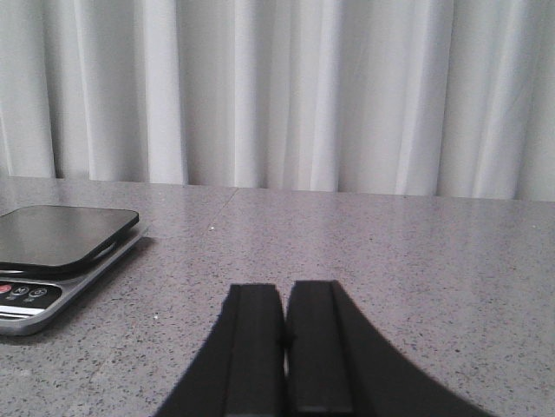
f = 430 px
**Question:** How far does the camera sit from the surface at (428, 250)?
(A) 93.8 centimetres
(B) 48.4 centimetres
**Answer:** B

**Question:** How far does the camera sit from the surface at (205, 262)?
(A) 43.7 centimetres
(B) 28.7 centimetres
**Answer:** A

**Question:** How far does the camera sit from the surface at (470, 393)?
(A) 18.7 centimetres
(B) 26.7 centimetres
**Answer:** B

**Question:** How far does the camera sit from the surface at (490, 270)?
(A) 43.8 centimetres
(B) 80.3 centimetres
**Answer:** A

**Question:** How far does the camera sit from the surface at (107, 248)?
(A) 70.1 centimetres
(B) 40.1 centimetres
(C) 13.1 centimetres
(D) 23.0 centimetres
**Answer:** B

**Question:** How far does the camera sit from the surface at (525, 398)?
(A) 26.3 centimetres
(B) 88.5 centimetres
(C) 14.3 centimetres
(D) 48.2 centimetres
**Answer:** A

